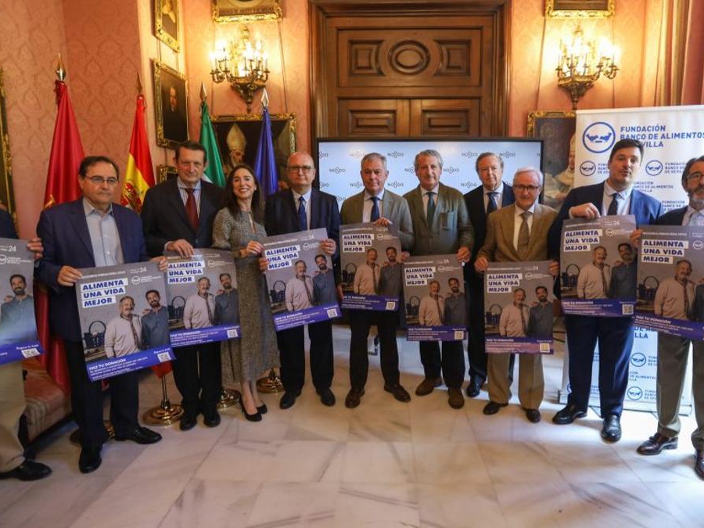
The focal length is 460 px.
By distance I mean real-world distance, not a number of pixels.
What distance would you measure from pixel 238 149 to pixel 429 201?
2.91 meters

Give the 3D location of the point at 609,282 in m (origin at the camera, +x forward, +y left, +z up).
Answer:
(2.61, -1.53, -0.11)

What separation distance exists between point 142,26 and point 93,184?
8.60 ft

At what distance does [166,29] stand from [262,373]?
12.5ft

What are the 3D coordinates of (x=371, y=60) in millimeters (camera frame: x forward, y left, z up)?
(5294, -233, 2352)

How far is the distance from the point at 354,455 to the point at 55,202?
270 cm

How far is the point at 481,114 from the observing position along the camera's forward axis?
5271mm

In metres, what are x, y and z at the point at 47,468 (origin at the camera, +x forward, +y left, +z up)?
(2.72, 1.71, -1.15)

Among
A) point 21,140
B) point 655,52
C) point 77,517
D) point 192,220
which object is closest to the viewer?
point 77,517

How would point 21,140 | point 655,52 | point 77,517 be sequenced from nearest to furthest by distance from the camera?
point 77,517 → point 21,140 → point 655,52

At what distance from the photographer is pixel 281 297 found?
304 centimetres

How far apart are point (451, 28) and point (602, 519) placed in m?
4.96

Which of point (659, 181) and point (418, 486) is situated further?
point (659, 181)

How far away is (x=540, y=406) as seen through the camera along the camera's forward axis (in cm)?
327

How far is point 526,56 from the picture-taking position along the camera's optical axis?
503 cm

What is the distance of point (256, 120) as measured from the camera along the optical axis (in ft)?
17.5

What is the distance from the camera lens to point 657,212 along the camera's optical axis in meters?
2.72

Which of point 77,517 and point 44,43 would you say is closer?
point 77,517

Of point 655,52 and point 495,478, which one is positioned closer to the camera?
point 495,478

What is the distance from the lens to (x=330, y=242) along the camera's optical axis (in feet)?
10.2

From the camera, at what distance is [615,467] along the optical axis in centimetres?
253

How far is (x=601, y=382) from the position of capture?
2.92 meters

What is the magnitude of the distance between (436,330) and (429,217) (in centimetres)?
81
